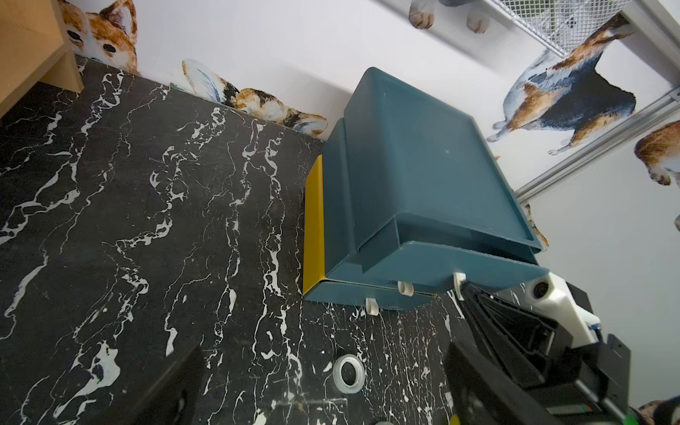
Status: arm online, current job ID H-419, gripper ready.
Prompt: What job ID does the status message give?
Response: The job ID is H-419.

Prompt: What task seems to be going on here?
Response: Operating a small drawer unit

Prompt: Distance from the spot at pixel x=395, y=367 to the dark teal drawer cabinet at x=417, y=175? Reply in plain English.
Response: Measured in 3D, the distance from the dark teal drawer cabinet at x=417, y=175 to the spot at pixel x=395, y=367 is 27.9 centimetres.

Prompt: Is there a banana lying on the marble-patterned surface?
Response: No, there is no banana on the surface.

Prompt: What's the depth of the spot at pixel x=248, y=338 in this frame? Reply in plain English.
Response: In camera coordinates, the spot at pixel x=248, y=338 has a depth of 31.2 centimetres.

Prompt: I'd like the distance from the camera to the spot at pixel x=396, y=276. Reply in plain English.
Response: The picture puts the spot at pixel x=396, y=276 at a depth of 26.9 centimetres.

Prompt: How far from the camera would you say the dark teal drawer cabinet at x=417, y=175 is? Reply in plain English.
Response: From where the picture was taken, the dark teal drawer cabinet at x=417, y=175 is about 24.7 centimetres away.

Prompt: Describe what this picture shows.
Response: A black gripper reaches toward a teal drawer unit with a yellow side on a black, white-veined surface, with a small ring-shaped roll nearby and animal pictures on the white wall behind.

